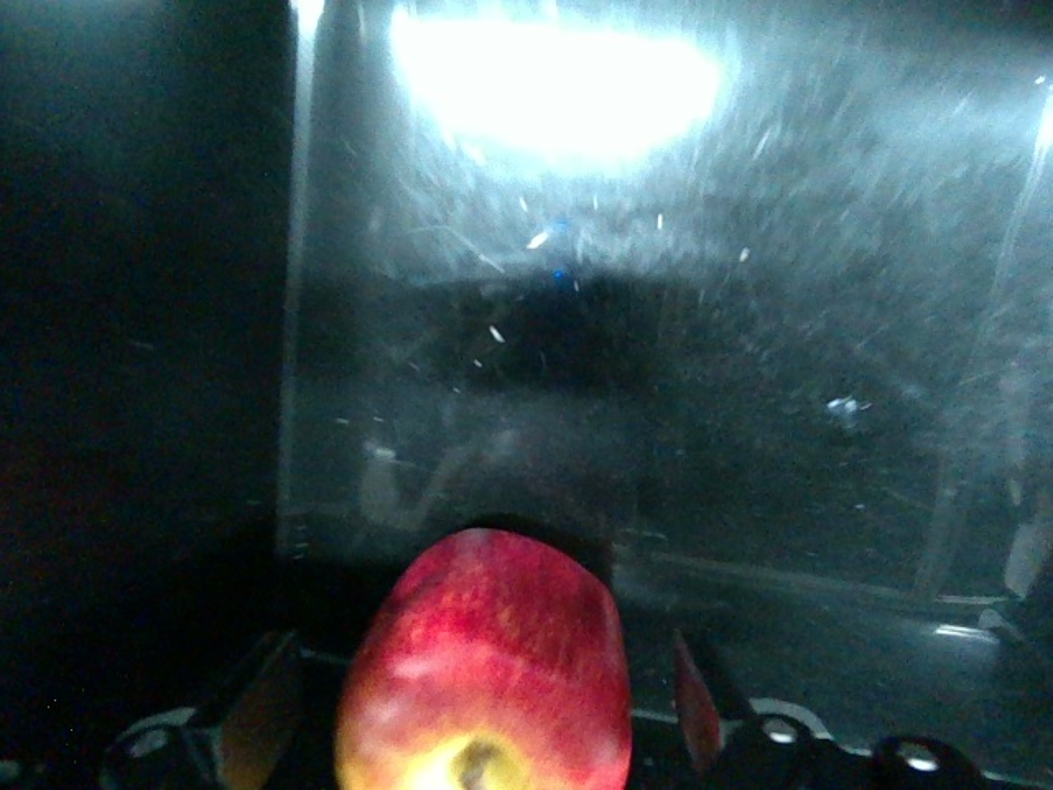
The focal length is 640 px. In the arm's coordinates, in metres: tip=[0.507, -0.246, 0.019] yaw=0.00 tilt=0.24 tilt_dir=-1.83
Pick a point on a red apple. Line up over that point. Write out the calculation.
Red apple: at (486, 669)
Where the gripper would land: (491, 643)
Gap right in the picture: about 0.003 m
Gap up in the picture: about 0.015 m, ignoring height (the point only appears below the landing spot because of the viewpoint)
Picture right, in the arm's axes = (cos(yaw), sin(yaw)) = (cos(0.00), sin(0.00)) = (1.000, 0.000)
Picture up, in the arm's axes = (-sin(yaw), cos(yaw)) = (0.000, 1.000)
Move = gap right * picture right + gap up * picture up = 0.003 * (1.000, 0.000) + 0.015 * (0.000, 1.000) = (0.003, 0.015) m
New position = tip + move = (0.507, -0.246) + (0.003, 0.015) = (0.510, -0.231) m
Distance to move = sqrt(0.003^2 + 0.015^2) = 0.015 m
Lined up already (within 0.02 m)? 0.015 < 0.02, so yes
